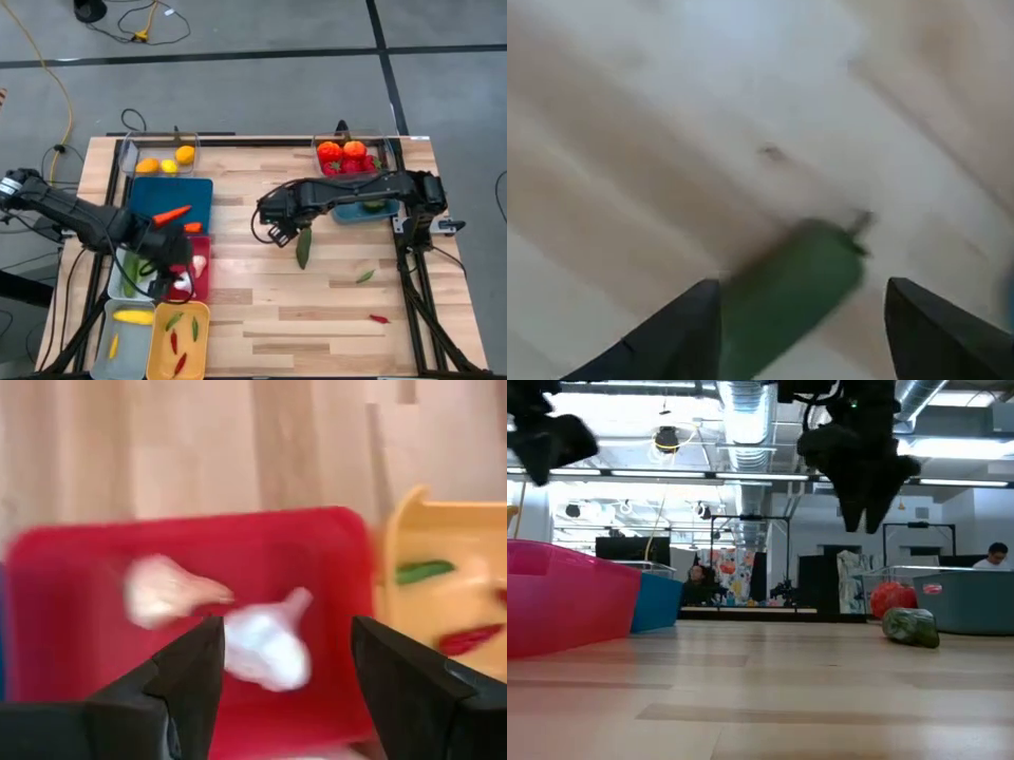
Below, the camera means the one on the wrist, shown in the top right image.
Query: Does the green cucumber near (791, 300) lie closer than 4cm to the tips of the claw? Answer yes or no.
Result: no
